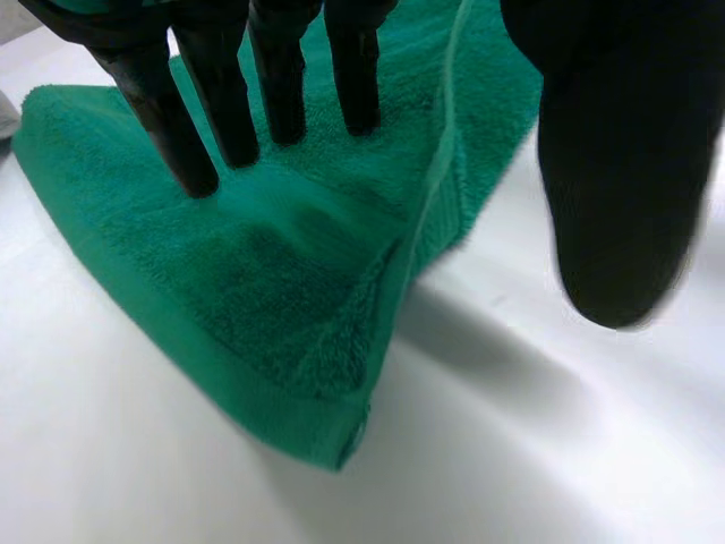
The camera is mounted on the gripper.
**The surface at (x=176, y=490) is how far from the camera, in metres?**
That's 0.168 m.

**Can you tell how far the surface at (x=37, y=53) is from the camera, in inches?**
Roughly 20.6 in from the viewpoint.

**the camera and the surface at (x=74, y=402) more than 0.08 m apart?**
Yes.

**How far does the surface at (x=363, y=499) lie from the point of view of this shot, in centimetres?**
15.6 cm.

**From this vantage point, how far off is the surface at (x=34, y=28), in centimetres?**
I'd estimate 61.4 cm.

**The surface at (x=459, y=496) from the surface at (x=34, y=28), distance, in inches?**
It comes to 31.3 in.

